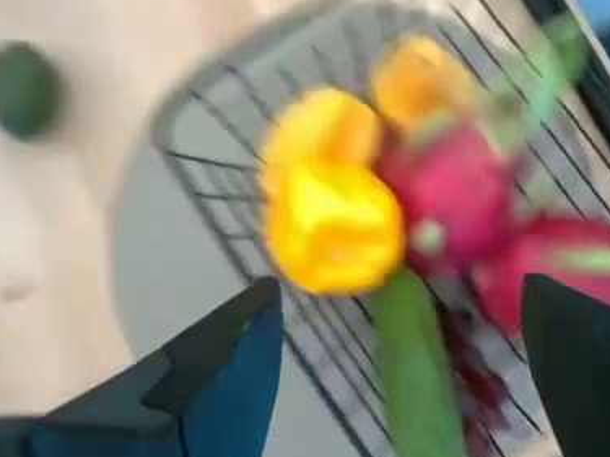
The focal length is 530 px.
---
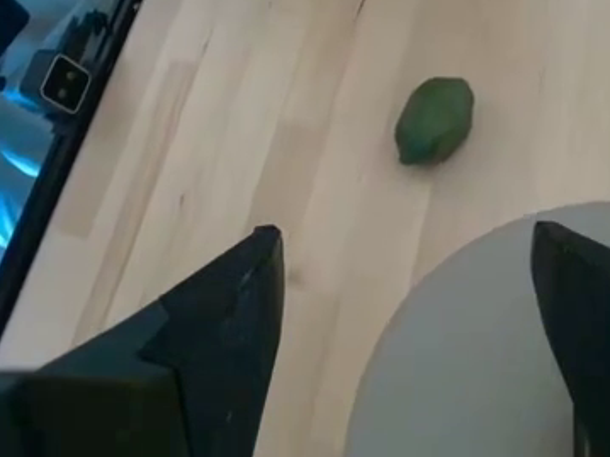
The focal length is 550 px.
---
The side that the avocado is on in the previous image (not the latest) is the left.
